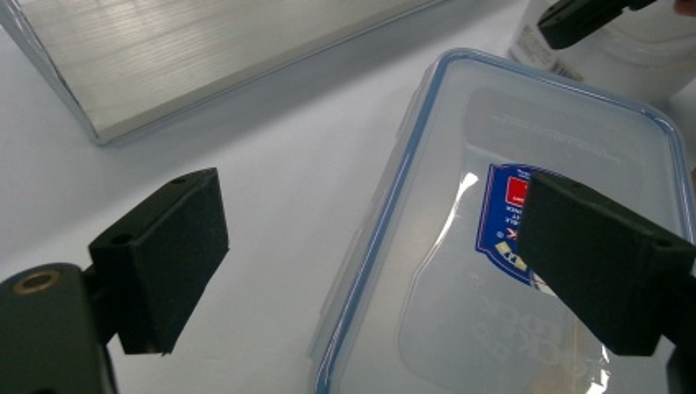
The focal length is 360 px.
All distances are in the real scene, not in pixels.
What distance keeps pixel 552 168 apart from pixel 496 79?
2.26 inches

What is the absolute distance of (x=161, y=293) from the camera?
7.1 centimetres

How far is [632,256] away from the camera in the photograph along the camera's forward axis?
6.7 cm

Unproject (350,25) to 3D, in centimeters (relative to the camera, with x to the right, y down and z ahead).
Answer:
(0.2, -13.8, 28.6)

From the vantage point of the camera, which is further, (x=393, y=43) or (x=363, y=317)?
(x=393, y=43)

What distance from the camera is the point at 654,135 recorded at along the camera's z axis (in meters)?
0.170

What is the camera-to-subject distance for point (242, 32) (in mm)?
269

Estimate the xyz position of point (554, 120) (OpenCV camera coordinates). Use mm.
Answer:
(97, -36, 167)

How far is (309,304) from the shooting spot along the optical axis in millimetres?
180

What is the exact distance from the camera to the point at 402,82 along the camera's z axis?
0.911 ft

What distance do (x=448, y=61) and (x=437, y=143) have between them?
5.9 centimetres

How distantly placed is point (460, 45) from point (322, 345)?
0.273 metres

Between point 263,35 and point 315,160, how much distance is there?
115 millimetres

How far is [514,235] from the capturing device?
0.131 meters

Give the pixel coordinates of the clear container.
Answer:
(452, 278)

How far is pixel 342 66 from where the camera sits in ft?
0.921

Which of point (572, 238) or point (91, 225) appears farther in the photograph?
point (91, 225)

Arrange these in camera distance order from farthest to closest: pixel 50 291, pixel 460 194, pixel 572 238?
pixel 460 194 > pixel 572 238 > pixel 50 291
